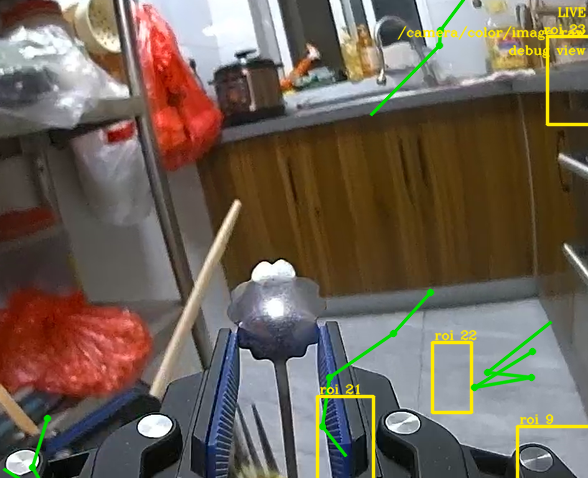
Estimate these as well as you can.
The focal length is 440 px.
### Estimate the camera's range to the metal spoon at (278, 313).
It's about 11.8 cm away.

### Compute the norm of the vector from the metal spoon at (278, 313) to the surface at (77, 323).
About 64.6 cm.

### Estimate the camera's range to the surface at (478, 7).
I'd say 164.2 cm.

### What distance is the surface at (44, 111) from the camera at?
I'd estimate 53.7 cm.

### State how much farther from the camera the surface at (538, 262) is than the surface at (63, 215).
Close to 35.7 cm.

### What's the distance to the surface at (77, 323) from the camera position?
Roughly 65.0 cm.

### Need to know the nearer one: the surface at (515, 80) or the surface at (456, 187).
The surface at (515, 80) is nearer.

